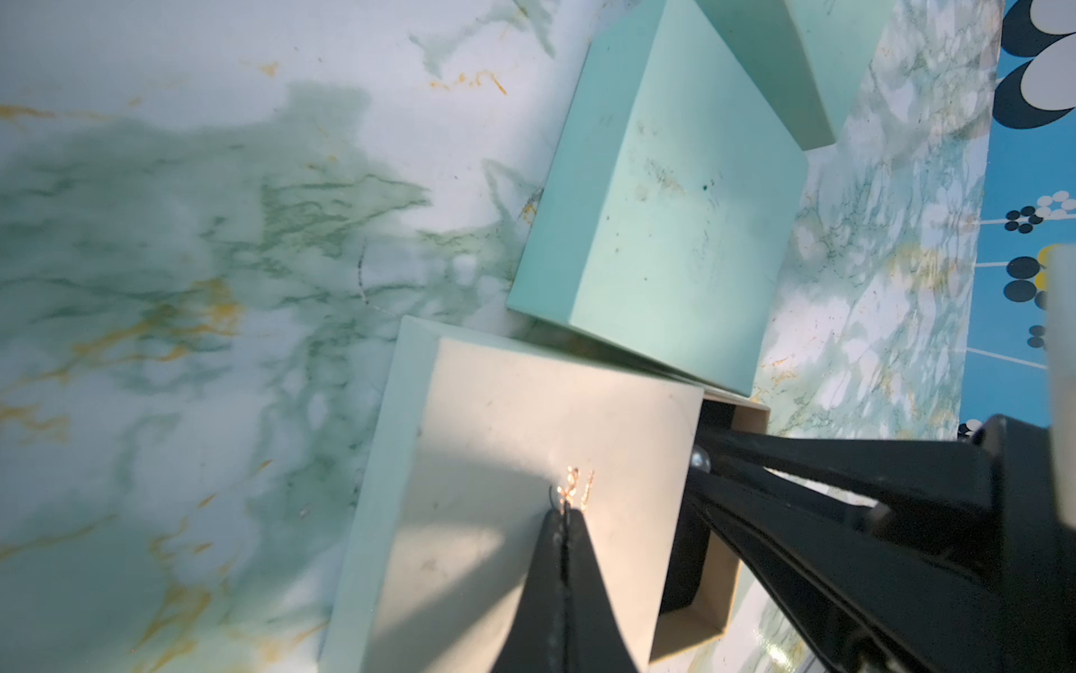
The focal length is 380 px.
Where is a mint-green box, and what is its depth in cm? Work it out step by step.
Position in the image: (670, 199)
Opposite edges: (627, 350), (726, 46)
Size in the image = sqrt((726 - 627)**2 + (350 - 46)**2) = 320 px
Real size ~ 9.1 cm
Depth = focal length * real size / size in the image = 380 * 9.1 / 320 = 10.8 cm
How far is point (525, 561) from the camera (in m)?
0.093
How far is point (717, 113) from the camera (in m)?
0.115
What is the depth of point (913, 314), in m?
0.364
